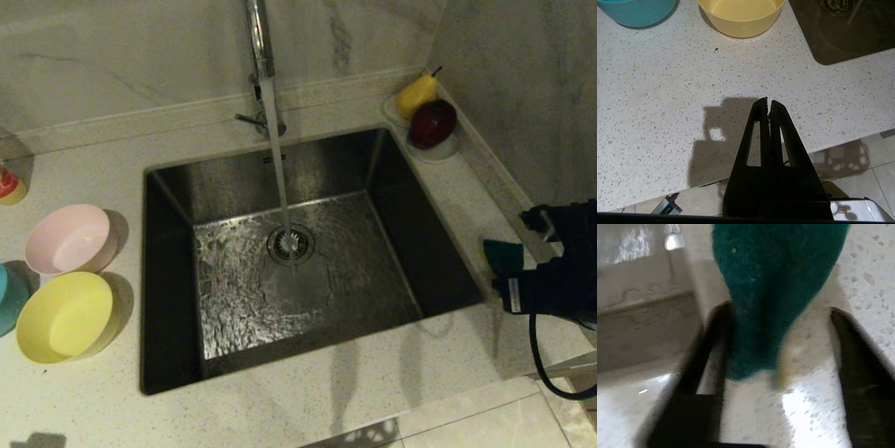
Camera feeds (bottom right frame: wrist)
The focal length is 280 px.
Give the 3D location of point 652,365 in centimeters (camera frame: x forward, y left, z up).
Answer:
(14.6, 4.8, -1.5)

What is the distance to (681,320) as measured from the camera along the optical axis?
14.7cm

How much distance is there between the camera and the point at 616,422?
0.147m

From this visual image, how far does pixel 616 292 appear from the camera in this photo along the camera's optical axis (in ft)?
0.475

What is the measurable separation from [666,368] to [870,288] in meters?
0.111

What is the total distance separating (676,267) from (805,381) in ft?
0.292

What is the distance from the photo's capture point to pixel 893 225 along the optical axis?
0.124 metres

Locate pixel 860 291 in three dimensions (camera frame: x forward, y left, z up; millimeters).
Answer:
(137, -58, 22)

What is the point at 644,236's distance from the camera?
0.136 meters

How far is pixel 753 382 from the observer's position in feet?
0.481

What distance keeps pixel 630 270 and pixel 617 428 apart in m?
0.082

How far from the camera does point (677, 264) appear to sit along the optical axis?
138 millimetres

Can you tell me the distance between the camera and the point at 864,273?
13.4 cm

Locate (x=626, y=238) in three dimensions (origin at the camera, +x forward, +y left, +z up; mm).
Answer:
(136, 59, 48)

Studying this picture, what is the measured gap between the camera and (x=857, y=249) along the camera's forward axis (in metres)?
0.131

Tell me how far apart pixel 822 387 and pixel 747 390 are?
0.132 feet

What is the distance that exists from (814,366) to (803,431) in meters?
0.038
